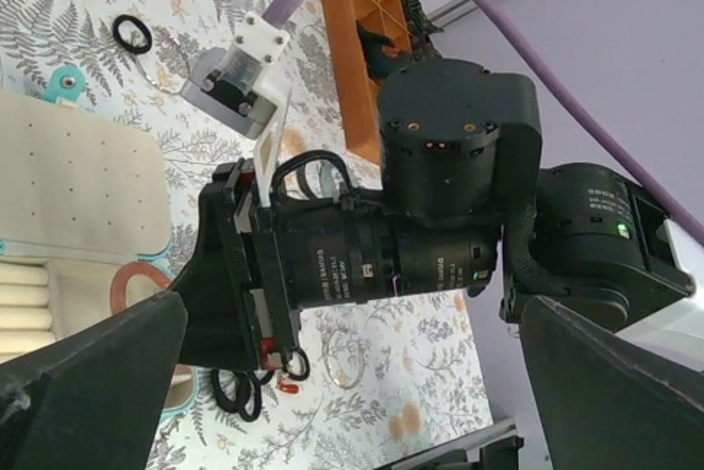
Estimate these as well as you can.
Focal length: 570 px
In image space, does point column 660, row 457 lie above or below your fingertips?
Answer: Below.
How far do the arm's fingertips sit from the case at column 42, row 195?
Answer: 29.0 centimeters.
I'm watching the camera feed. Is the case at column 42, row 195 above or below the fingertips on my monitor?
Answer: Above.
